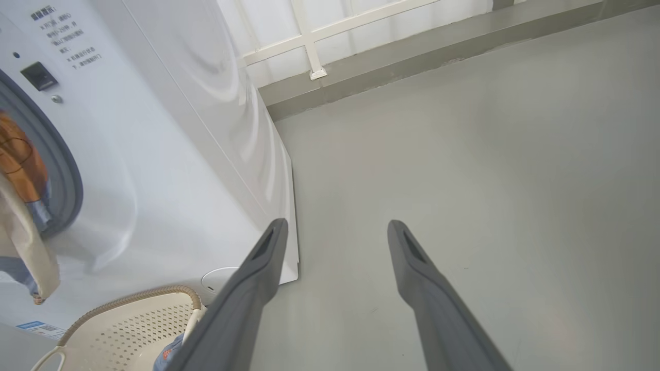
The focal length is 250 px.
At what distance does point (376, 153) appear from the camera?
71.4cm

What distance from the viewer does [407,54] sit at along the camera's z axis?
3.148 ft

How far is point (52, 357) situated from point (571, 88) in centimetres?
127.0

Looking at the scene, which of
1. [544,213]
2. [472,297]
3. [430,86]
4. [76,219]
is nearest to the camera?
[76,219]

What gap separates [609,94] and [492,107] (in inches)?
10.87

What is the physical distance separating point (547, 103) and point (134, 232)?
0.95 metres

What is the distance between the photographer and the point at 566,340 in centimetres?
33.0

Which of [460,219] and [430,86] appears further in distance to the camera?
[430,86]

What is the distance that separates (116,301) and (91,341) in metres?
0.09

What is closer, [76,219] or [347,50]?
[76,219]

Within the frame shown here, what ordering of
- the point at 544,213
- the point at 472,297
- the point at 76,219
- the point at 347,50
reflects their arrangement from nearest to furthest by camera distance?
the point at 76,219 → the point at 472,297 → the point at 544,213 → the point at 347,50

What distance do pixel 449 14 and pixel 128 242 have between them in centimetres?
130.5

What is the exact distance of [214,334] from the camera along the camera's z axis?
0.199 feet

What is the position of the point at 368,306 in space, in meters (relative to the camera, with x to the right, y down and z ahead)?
(0.066, 0.207, 0.436)

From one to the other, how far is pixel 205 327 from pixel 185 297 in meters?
0.44

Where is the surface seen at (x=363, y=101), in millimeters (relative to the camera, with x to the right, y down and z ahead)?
(125, -308, 947)

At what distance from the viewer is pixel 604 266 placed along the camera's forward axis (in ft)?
1.23

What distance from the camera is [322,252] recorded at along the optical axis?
0.54 metres

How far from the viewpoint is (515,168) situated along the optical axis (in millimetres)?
546

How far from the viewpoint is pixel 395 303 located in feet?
1.40

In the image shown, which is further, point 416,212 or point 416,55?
point 416,55

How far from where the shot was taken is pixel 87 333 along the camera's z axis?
1.383 feet

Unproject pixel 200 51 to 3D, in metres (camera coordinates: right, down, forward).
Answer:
(-0.178, -0.185, 0.347)
